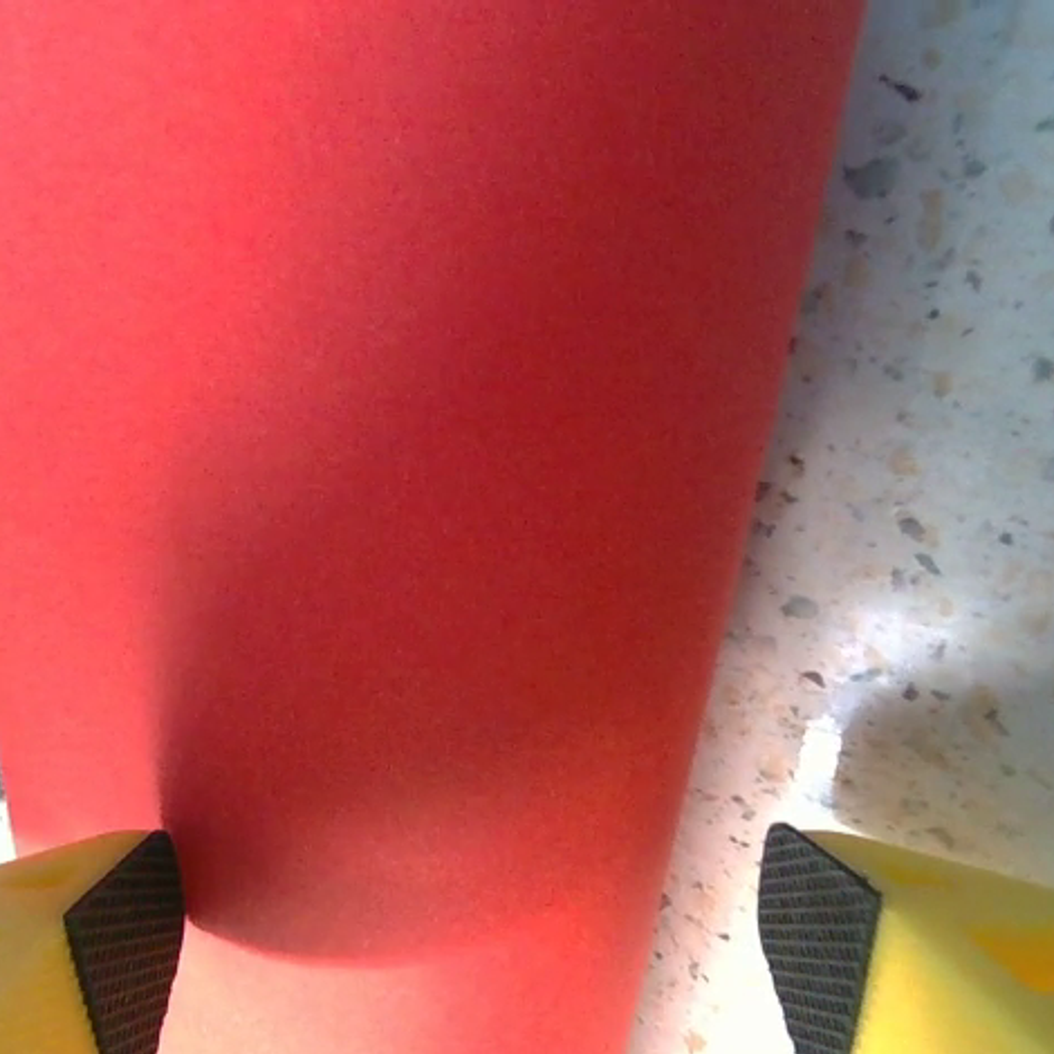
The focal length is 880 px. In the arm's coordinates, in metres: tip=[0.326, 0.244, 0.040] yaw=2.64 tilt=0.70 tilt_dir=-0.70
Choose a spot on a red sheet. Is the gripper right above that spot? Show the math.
Red sheet: pixel (357, 324)
Going straight down, the gripper lands at: (471, 873)
Offset right in the image: about 0.003 m
Offset up in the image: about 0.057 m
Image right, in the arm's axes = (cos(yaw), sin(yaw)) = (cos(2.64), sin(2.64)) = (-0.877, 0.481)
Image up, in the arm's axes = (-sin(yaw), cos(yaw)) = (-0.481, -0.877)
Move = offset right * image right + offset up * image up = 0.003 * (-0.877, 0.481) + 0.057 * (-0.481, -0.877) = (-0.030, -0.049) m
Goal = tip + move = (0.326, 0.244) + (-0.030, -0.049) = (0.296, 0.195) m
Distance to move = sqrt((-0.030)^2 + (-0.049)^2) = 0.057 m
Lined up (within 0.02 m)? 0.057 >= 0.02, so no
